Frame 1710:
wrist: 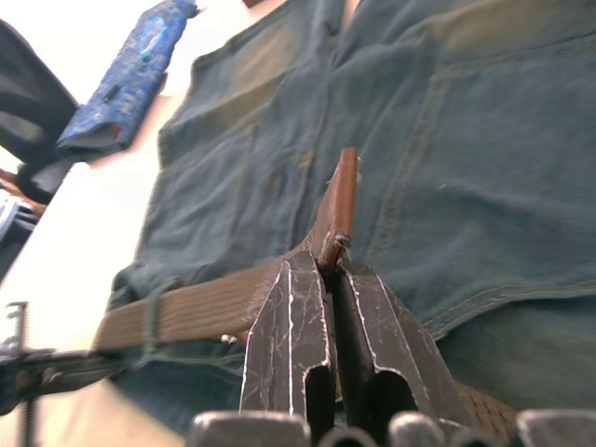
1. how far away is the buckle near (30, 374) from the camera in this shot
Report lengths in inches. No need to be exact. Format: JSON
{"estimate_in": 10}
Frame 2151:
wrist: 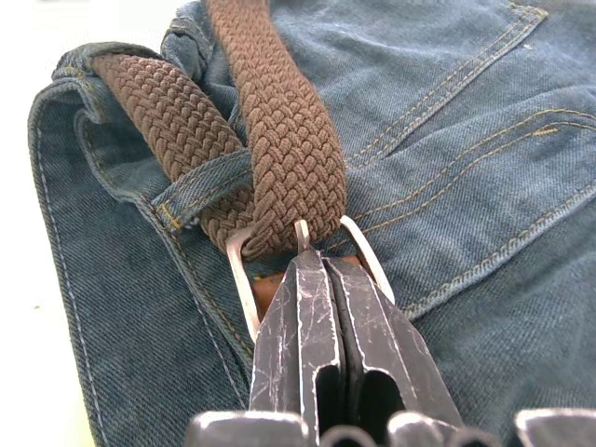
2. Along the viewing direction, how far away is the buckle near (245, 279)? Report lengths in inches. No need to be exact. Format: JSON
{"estimate_in": 4}
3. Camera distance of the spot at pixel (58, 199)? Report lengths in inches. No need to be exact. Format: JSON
{"estimate_in": 5}
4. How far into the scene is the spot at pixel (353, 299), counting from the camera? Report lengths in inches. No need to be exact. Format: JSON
{"estimate_in": 3}
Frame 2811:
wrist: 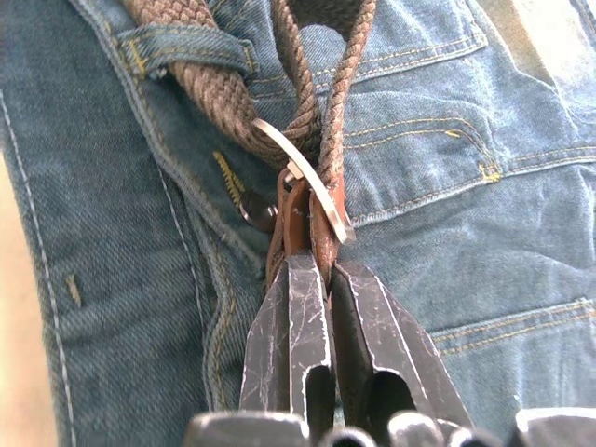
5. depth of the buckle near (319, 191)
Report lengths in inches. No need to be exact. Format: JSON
{"estimate_in": 4}
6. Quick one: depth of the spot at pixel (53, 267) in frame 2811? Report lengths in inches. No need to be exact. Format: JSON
{"estimate_in": 4}
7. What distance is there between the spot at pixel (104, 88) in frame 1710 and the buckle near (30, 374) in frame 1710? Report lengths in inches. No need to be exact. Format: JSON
{"estimate_in": 22}
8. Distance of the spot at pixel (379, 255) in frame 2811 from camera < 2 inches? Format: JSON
{"estimate": false}
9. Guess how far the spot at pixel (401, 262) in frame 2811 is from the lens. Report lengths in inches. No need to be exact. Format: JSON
{"estimate_in": 6}
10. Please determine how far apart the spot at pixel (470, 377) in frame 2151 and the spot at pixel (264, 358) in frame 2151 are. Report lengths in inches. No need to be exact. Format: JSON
{"estimate_in": 3}
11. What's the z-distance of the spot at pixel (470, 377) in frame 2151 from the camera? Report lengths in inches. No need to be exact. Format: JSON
{"estimate_in": 4}
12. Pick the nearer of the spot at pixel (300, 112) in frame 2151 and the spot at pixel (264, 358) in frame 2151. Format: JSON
{"estimate": "spot at pixel (264, 358) in frame 2151"}
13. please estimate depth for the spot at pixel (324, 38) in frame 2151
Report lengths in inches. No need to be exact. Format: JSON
{"estimate_in": 8}
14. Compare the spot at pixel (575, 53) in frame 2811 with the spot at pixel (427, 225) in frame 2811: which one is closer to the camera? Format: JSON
{"estimate": "spot at pixel (427, 225) in frame 2811"}
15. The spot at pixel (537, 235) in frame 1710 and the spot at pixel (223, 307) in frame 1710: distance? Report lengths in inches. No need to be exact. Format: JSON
{"estimate_in": 6}
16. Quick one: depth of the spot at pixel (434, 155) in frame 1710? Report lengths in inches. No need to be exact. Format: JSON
{"estimate_in": 9}
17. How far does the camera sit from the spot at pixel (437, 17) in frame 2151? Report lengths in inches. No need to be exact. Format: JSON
{"estimate_in": 8}
